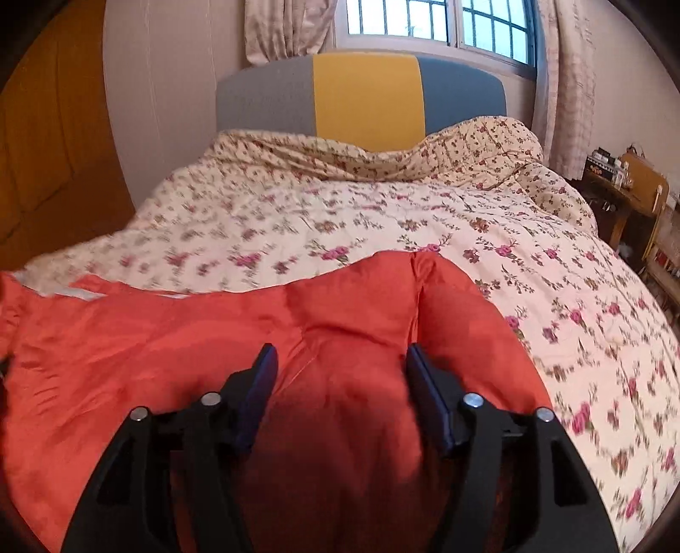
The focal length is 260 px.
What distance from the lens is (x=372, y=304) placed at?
141mm

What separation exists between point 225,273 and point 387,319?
0.654 ft

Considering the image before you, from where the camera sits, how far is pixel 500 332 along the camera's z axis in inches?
4.26

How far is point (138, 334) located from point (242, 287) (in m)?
0.127

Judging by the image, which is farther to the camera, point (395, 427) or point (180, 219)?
point (180, 219)

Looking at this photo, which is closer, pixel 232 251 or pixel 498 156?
pixel 232 251

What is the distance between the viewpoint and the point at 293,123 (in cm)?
76.7

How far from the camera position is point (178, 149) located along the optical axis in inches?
43.20

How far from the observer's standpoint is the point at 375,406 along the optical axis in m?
0.098

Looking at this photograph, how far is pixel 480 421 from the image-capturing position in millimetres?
61

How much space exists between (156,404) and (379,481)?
0.349 ft

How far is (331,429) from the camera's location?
0.094 m

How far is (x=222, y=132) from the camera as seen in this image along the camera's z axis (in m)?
0.775

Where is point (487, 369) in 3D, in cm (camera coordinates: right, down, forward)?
(6.4, 3.7, 9.6)

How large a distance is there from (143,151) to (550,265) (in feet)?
5.972

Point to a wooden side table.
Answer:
[624,195]

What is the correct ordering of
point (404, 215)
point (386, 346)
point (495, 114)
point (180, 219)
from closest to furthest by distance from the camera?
point (386, 346) < point (404, 215) < point (180, 219) < point (495, 114)

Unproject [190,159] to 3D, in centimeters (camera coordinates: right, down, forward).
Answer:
(-81.9, -69.2, 114.3)
